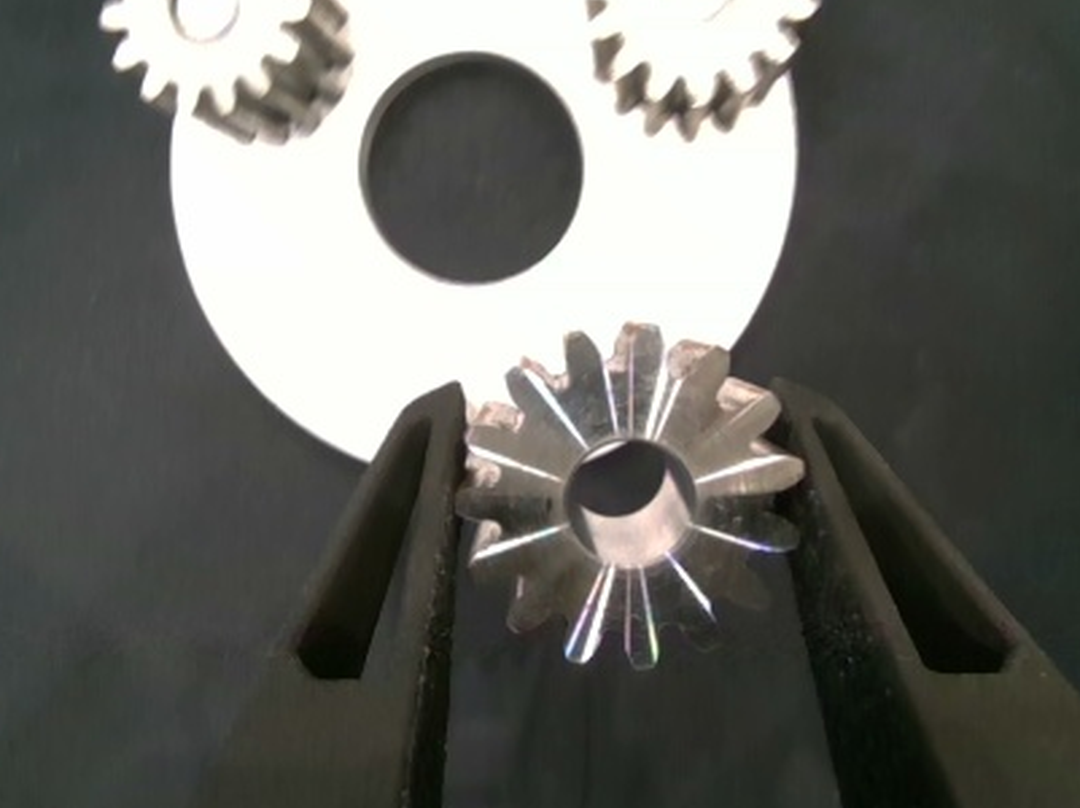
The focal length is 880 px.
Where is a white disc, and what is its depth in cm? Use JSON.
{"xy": [348, 332], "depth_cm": 19.8}
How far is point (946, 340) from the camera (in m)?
0.19
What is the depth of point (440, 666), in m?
0.09
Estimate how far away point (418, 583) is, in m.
0.09
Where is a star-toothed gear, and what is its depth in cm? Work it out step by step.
Position in the image: (631, 569)
Endpoints: (469, 477), (771, 512)
Size in pixels = √((771 - 469)² + (512 - 477)²) = 304 px
Real size ≈ 3.6 cm
Depth = focal length × real size / size in pixels = 880 × 3.6 / 304 = 10.4 cm
